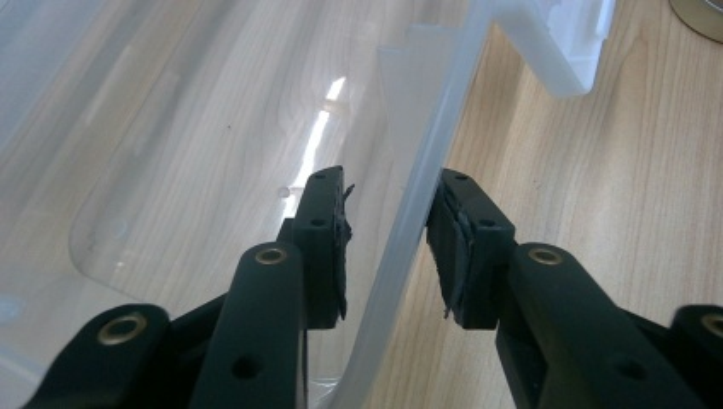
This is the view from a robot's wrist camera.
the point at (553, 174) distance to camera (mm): 165
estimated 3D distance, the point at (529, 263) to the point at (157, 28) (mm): 258
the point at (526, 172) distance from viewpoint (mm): 167
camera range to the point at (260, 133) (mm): 195
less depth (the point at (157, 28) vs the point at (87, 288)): point at (87, 288)
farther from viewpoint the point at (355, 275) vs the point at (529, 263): point at (355, 275)
